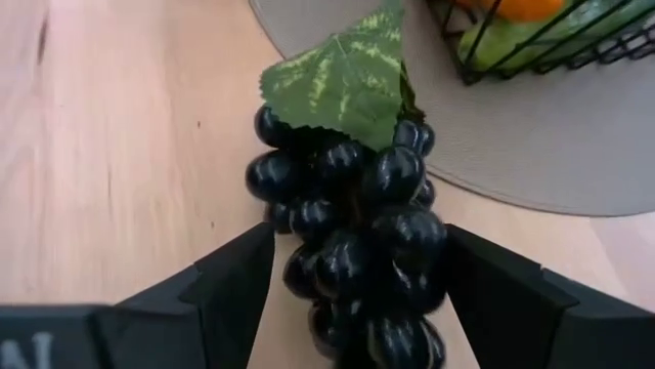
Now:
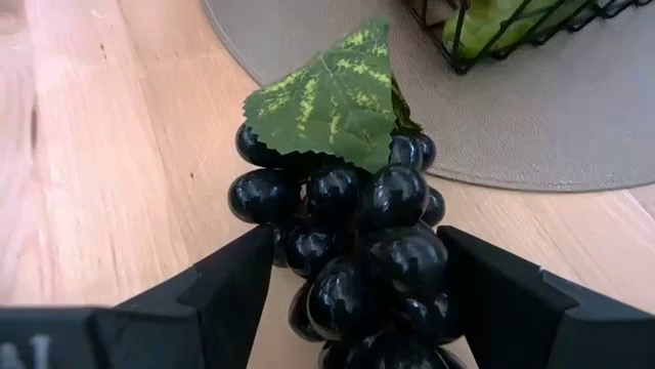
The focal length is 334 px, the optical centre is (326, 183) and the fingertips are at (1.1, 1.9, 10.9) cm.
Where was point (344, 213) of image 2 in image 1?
[347, 186]
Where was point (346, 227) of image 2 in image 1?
[348, 198]
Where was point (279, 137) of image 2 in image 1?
[292, 112]
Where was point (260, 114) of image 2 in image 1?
[275, 88]
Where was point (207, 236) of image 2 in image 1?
[205, 186]
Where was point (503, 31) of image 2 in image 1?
[516, 52]
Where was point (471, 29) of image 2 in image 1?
[487, 43]
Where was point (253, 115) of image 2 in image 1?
[268, 89]
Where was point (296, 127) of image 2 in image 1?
[308, 103]
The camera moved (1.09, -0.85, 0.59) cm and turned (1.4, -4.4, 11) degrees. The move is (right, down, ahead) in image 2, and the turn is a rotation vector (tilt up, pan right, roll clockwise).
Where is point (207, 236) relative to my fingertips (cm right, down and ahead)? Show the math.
In image 1: (205, 186)
Lens distortion: small
Corrected for the turn = (205, 186) rotated by (-1.4, 4.4, -11) degrees = (236, 214)
Shift in x = 236 - 207 = 29 px
Pixels from centre = 236 - 326 = -90 px
Depth = (focal length * move right - pixels from centre * move ahead) / shift = (334 * 1.09 - (-90) * 0.59) / 29 = (364.06 - (-53.1)) / 29 = 417.16 / 29 = 14.4 cm
Right of the camera = (x - centre x) * depth / focal length = (207 - 326) * 14.4 / 334 = -5.1 cm
Down from the camera = (y - centre y) * depth / focal length = (236 - 183) * 14.4 / 334 = 2.3 cm
From the fingertips = (right, down, depth) - fingertips = (-5.1, 2.3, 14.4) - (1.1, 1.9, 10.9) = (-6.2, 0.4, 3.5) cm
If I closed now, would that point be between the fingertips? no
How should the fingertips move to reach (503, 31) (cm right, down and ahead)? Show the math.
In image 1: (516, 52)
Lens distortion: small
Corrected for the turn = (516, 52) rotated by (-1.4, 4.4, -11) degrees = (520, 18)
Shift in x = 520 - 503 = 17 px
Pixels from centre = 520 - 326 = 194 px
Depth = (focal length * move right - pixels from centre * move ahead) / shift = (334 * 1.09 - 194 * 0.59) / 17 = (364.06 - 114.46) / 17 = 249.6 / 17 = 14.7 cm
Right of the camera: about 7.9 cm
Down from the camera: about -6.8 cm
From the fingertips = (right, down, depth) - fingertips = (7.9, -6.8, 14.7) - (1.1, 1.9, 10.9) = (6.8, -8.7, 3.8) cm
If I closed now, would that point be between the fingertips? no
